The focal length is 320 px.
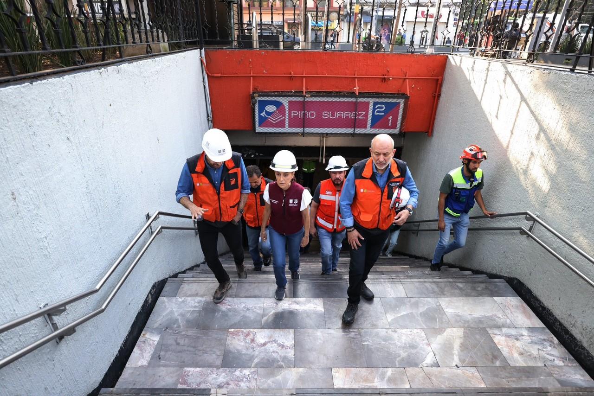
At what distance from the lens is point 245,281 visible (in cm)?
386

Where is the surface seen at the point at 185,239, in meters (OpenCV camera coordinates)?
(-1.61, 0.60, 4.59)

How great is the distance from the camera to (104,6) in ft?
9.20

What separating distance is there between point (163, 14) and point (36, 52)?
3019mm

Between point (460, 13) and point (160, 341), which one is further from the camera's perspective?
point (460, 13)

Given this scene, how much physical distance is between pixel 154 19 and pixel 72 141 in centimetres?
284

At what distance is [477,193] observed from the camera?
165 inches

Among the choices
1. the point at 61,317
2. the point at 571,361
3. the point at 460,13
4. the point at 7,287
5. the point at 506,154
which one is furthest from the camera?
the point at 460,13

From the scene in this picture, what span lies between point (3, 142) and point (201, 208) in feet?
4.88

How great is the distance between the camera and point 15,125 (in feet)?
5.38

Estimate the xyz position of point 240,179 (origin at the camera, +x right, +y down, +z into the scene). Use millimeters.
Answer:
(-561, -183, 3176)

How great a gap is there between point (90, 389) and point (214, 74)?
5.05m

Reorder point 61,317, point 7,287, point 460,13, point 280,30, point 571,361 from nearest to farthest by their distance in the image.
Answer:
point 7,287
point 61,317
point 571,361
point 460,13
point 280,30

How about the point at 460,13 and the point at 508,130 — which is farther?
the point at 460,13

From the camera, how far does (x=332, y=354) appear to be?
282cm

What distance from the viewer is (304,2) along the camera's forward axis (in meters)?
5.96

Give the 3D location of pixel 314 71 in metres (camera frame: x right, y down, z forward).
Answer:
(0.33, -2.34, 5.89)

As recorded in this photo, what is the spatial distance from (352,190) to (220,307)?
1856mm

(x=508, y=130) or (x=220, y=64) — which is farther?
(x=220, y=64)

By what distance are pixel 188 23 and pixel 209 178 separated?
371 centimetres

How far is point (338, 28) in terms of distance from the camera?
5.68m

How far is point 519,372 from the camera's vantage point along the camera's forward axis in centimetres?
265

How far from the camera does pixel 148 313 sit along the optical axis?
3.28 meters
